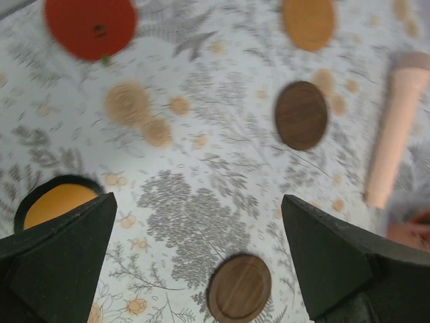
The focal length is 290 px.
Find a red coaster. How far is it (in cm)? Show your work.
Location: (90, 26)
Edges: (49, 31), (135, 31)
Apparent size = 135 − 49 = 86 px
Physical size ≈ 7.9 cm
Depth = focal length × physical size / apparent size = 290 × 7.9 / 86 = 26.6 cm
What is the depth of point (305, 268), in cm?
11.5
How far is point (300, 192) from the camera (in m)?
0.389
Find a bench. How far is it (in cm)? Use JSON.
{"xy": [196, 208], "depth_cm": 33.0}
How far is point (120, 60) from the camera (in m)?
0.289
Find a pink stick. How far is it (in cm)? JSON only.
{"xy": [395, 127], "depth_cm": 41.6}
